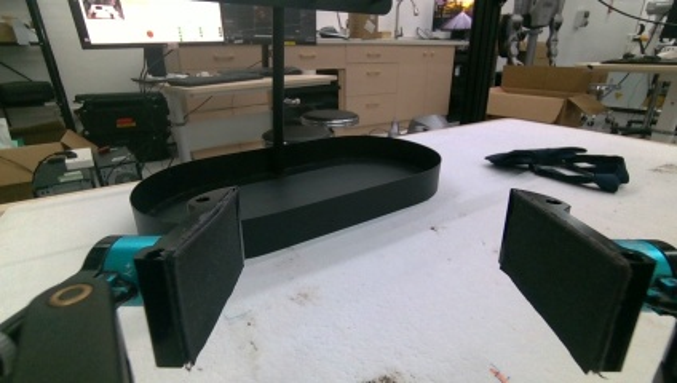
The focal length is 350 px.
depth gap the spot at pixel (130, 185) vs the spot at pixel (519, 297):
17.6 centimeters.
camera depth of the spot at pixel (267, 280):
21.7 centimeters.
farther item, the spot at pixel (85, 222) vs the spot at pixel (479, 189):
The spot at pixel (479, 189).
